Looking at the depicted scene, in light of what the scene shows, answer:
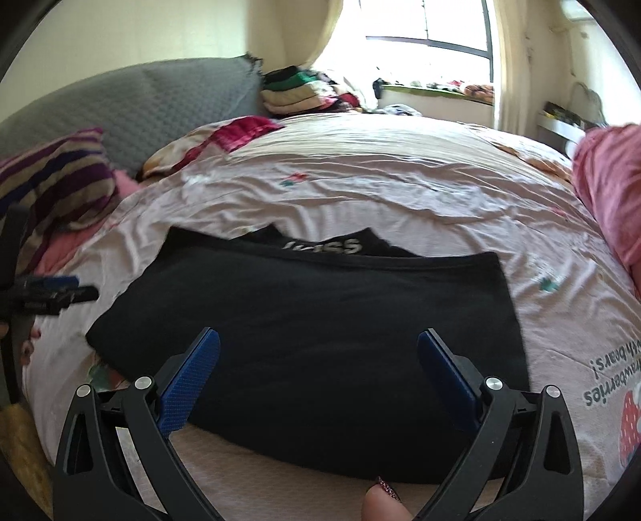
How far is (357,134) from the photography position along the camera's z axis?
0.846 meters

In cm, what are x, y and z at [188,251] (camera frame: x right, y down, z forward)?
(-16.6, -1.5, 28.5)

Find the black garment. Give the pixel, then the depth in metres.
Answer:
[313,328], 0.198 metres

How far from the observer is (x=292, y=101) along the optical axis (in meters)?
1.553

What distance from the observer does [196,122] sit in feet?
3.422

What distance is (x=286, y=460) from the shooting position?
0.391 feet

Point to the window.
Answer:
(424,36)

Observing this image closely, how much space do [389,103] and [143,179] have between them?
2432 mm

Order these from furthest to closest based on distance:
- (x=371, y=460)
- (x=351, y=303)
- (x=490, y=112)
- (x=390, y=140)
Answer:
(x=490, y=112)
(x=390, y=140)
(x=351, y=303)
(x=371, y=460)

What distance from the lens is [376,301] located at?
21.9cm

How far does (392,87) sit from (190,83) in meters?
2.063

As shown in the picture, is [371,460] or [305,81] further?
[305,81]

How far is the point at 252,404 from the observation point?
145 mm

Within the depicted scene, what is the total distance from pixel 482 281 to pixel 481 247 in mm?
92

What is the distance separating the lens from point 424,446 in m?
0.114

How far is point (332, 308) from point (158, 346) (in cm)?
16.6

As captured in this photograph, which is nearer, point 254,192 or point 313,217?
point 313,217

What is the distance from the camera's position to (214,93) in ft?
3.646

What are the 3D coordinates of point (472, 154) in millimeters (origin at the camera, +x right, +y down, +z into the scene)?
(497, -352, 623)
